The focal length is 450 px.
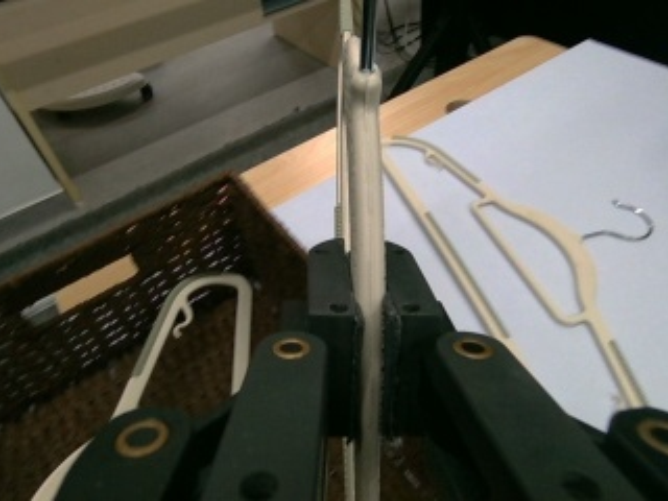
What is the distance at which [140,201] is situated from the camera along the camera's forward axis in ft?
4.563

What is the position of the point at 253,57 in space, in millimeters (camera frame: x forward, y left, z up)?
(1987, 359, 861)

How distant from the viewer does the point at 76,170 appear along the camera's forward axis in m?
1.500

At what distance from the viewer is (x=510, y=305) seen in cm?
38.8

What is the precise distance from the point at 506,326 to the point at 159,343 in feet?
0.915

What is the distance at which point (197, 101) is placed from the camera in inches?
69.63

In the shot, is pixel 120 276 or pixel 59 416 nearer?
pixel 59 416

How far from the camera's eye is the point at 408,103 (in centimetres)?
62.9

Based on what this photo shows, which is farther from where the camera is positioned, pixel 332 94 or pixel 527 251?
pixel 332 94

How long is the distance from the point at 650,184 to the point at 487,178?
16.2 centimetres

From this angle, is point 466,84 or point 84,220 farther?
point 84,220

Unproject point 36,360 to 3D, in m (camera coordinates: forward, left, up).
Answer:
(0.316, 0.217, -0.080)

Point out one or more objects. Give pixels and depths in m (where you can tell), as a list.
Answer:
- held hanger (366, 209)
- basket (24, 332): 0.296 m
- flat hanger (535, 249)
- white hanger (155, 341)

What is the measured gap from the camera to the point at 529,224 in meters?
0.450

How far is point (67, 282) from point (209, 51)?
2030 millimetres

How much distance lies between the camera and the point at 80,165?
1.517 metres

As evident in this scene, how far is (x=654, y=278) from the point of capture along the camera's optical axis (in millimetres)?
404

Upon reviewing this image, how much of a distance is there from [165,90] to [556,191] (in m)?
1.743
